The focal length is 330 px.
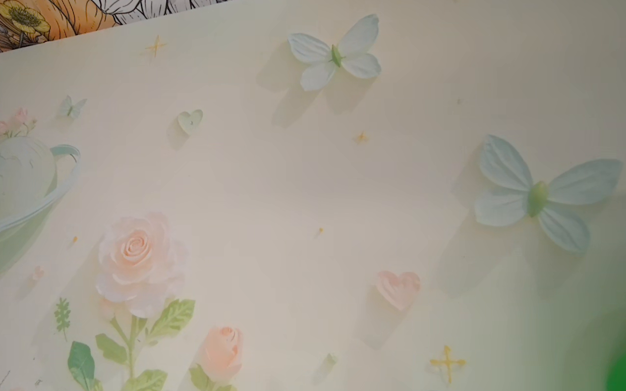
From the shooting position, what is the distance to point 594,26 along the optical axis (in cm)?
38.3

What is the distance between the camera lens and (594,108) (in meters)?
0.353

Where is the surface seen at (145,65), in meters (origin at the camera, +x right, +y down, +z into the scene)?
(-0.232, -0.166, 0.434)

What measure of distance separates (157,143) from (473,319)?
37.5cm

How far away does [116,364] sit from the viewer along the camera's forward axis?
0.305 meters

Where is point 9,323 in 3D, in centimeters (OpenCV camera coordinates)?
(-35.9, 14.1, 33.0)

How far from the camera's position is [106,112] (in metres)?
0.415

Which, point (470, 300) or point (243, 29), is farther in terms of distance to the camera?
point (243, 29)

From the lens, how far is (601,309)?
11.49 inches

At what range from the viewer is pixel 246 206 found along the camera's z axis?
13.79 inches

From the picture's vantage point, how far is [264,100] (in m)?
0.394

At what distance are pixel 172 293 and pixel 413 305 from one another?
237 millimetres

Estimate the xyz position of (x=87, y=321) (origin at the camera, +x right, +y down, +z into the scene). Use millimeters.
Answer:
(-250, 130, 322)

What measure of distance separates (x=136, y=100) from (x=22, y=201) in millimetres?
196

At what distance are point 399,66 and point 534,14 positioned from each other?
0.457 ft

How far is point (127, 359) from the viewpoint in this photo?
0.306 m

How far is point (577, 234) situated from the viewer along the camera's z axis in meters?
0.314

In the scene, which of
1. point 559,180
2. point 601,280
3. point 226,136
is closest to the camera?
point 601,280

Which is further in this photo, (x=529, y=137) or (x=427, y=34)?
(x=427, y=34)

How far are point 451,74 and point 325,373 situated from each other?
30.8cm

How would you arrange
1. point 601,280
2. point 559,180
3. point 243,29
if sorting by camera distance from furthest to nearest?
point 243,29 > point 559,180 > point 601,280

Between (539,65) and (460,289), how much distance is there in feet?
0.743
